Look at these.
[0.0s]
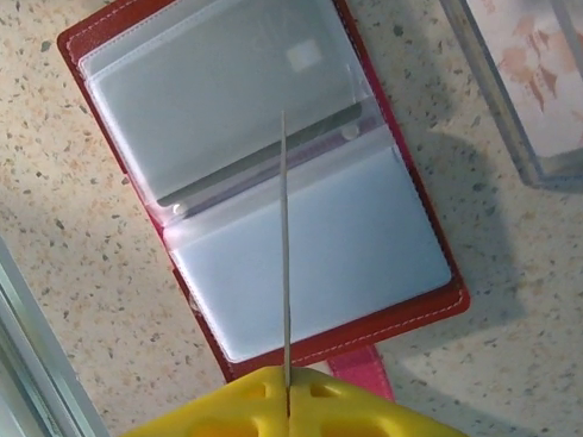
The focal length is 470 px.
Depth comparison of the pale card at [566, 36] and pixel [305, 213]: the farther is pixel [305, 213].
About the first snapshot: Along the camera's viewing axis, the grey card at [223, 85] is 0.166 m out.
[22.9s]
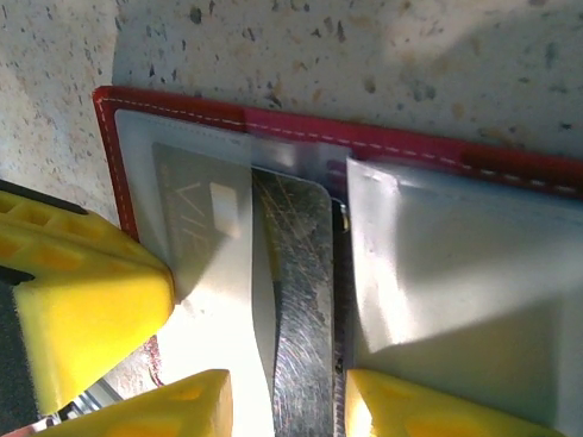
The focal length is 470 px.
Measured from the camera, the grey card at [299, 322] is 0.097 m away.
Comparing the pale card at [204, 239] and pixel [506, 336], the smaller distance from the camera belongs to pixel [506, 336].
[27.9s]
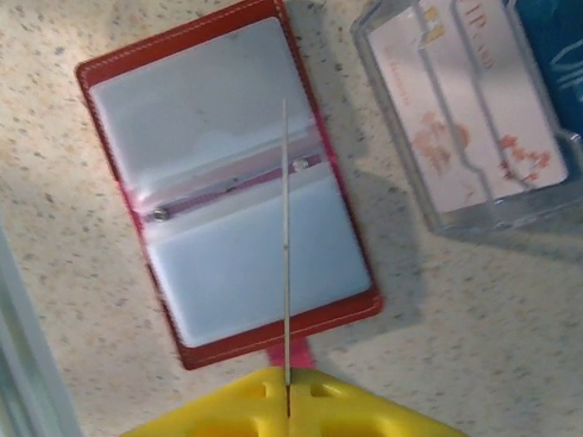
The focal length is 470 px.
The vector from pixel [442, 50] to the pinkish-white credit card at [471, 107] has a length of 0.026 m.
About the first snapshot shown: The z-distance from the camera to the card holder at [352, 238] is 0.171 m.
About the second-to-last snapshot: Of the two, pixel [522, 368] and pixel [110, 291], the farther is pixel [110, 291].
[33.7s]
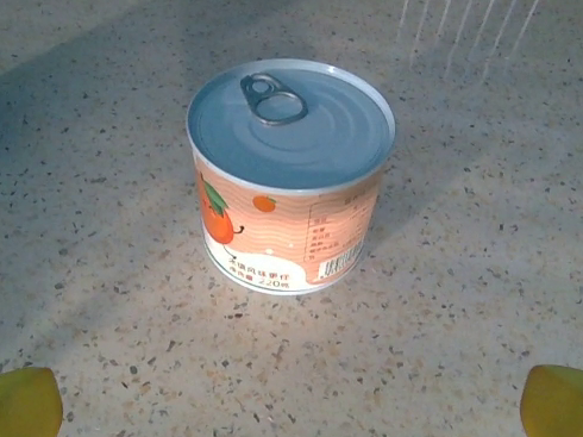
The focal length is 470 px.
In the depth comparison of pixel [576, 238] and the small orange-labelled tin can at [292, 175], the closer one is the small orange-labelled tin can at [292, 175].
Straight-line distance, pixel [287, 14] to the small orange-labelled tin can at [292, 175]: 0.241 m.
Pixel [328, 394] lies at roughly 0.164 m from the camera.
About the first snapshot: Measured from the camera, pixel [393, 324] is 0.178 m away.
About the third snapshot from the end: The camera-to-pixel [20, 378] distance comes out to 0.101 m.
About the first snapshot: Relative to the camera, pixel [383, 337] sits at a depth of 0.179 m.
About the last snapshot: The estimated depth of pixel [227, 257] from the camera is 0.183 m.
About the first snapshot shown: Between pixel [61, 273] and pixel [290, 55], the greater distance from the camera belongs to pixel [61, 273].
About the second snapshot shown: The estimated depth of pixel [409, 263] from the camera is 0.073 m.
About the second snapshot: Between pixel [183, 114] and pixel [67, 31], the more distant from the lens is pixel [67, 31].
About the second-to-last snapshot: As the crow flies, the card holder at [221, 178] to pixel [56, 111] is 0.093 m.
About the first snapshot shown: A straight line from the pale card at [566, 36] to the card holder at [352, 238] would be 0.090 m long.
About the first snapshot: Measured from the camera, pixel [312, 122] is 0.164 m away.
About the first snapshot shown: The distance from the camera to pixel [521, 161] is 0.165 m.
